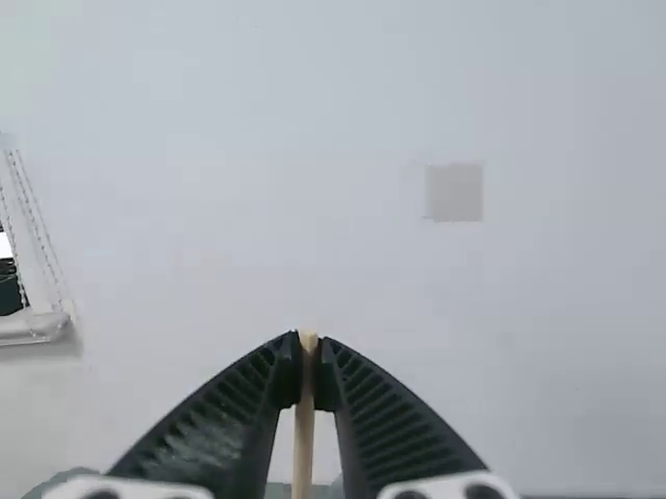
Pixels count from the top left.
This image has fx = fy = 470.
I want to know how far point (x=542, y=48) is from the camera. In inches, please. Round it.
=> 18 in
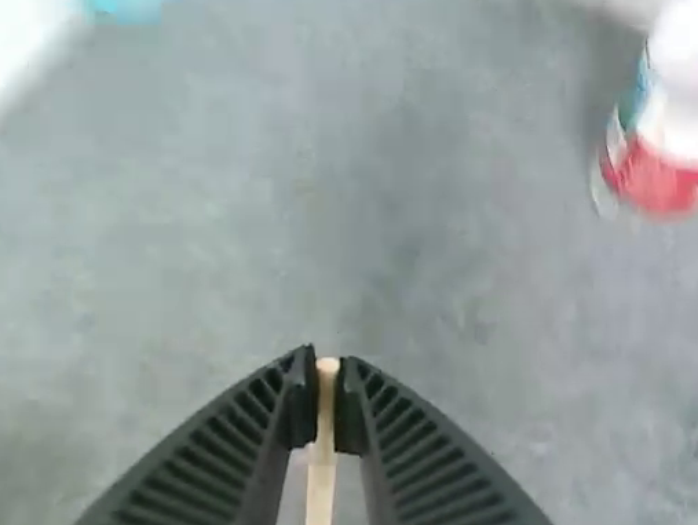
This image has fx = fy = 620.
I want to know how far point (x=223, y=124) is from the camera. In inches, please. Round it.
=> 17 in
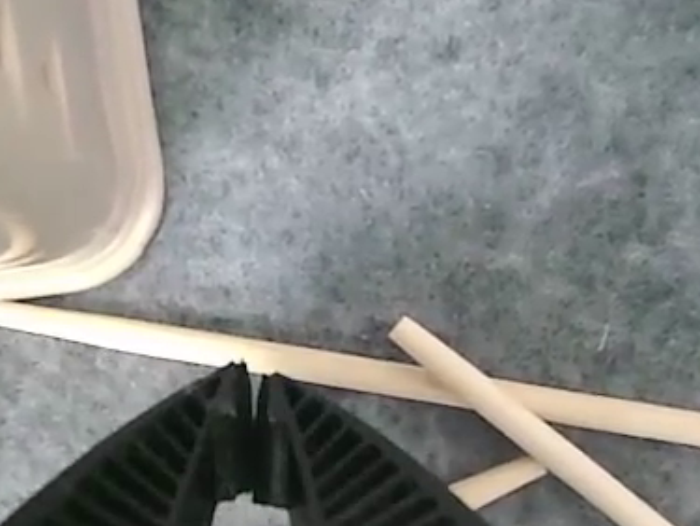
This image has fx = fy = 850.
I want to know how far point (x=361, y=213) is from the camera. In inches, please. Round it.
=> 6 in
